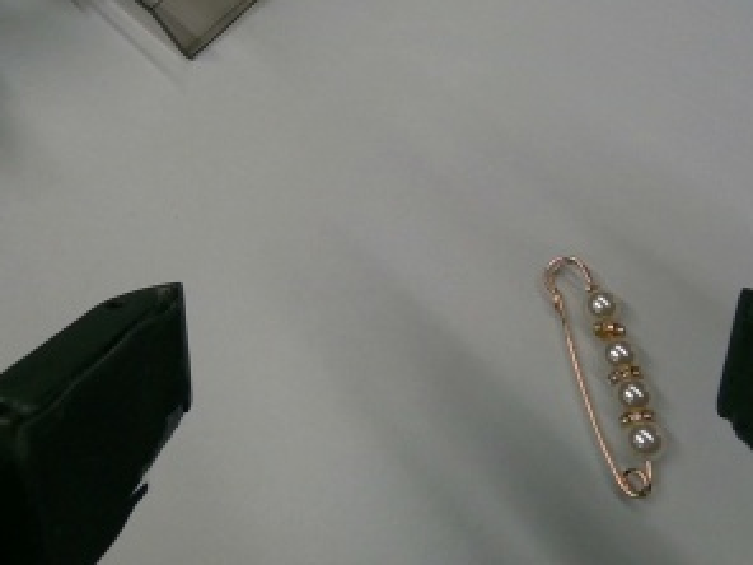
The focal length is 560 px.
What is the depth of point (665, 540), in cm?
14.4
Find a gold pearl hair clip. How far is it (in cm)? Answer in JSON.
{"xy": [637, 418], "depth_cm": 15.8}
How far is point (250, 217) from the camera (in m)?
0.224
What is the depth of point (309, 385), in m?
0.186
